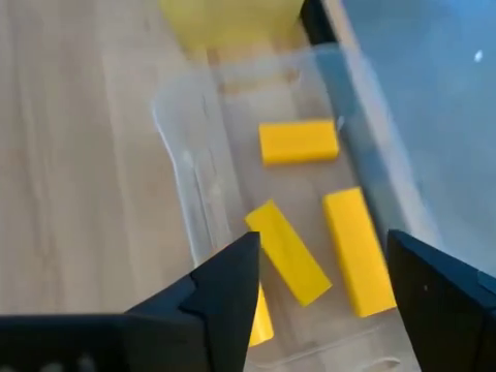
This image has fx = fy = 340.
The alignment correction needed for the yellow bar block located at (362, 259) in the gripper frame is 0.038 m right and 0.078 m down.
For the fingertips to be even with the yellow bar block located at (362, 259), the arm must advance 0.112 m.
